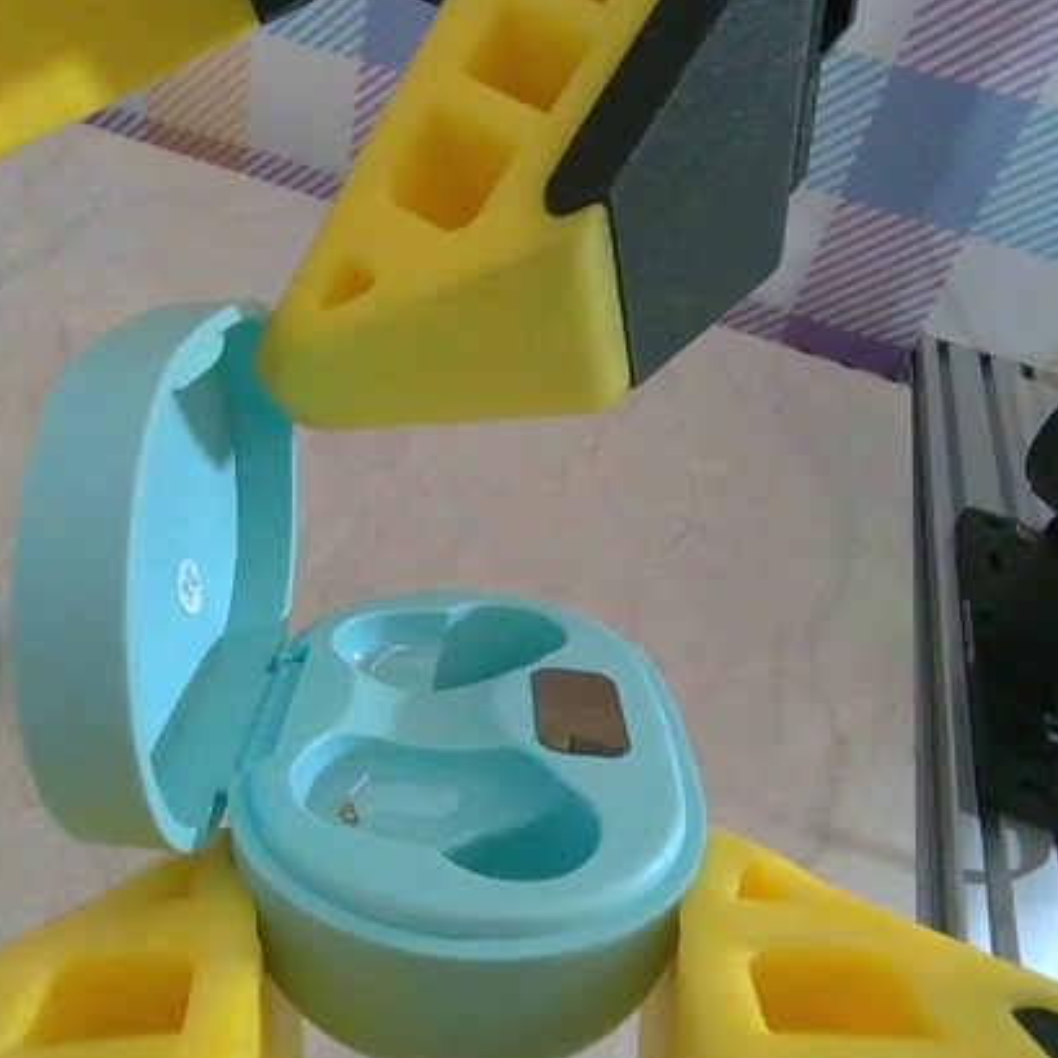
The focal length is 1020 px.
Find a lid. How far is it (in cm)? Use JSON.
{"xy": [182, 446], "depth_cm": 9.3}
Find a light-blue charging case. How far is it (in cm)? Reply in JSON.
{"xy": [464, 880], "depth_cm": 7.0}
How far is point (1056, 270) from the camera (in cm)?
66.6
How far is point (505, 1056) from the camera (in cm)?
7.2
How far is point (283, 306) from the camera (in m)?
0.10
